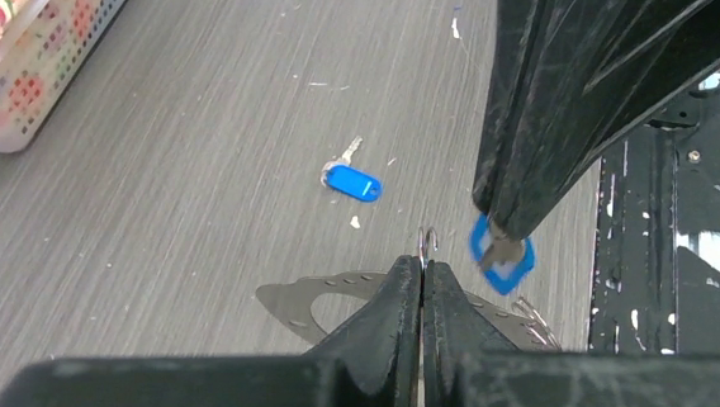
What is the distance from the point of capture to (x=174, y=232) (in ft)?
1.540

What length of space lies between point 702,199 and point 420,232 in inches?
9.17

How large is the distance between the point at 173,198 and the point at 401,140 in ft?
0.657

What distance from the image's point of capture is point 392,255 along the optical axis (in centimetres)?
43.2

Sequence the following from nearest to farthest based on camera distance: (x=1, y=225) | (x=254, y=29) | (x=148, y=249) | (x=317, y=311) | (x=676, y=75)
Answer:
(x=676, y=75) → (x=317, y=311) → (x=148, y=249) → (x=1, y=225) → (x=254, y=29)

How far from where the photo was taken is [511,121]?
0.115m

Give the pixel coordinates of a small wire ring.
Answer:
(429, 239)

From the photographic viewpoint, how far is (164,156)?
50.9cm

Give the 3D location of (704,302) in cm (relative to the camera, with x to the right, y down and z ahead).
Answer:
(25.4, 7.3, 37.4)

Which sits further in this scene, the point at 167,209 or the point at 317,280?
the point at 167,209

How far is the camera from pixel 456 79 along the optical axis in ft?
1.678

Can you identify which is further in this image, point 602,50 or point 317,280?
point 317,280

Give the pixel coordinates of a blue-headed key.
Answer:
(502, 258)

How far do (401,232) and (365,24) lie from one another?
0.239m

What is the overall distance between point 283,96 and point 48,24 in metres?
0.201

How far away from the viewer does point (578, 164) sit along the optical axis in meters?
0.125

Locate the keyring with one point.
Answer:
[353,183]

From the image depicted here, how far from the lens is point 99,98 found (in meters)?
0.553

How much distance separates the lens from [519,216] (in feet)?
0.394

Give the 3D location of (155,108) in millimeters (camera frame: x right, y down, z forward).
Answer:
(-189, -89, 538)
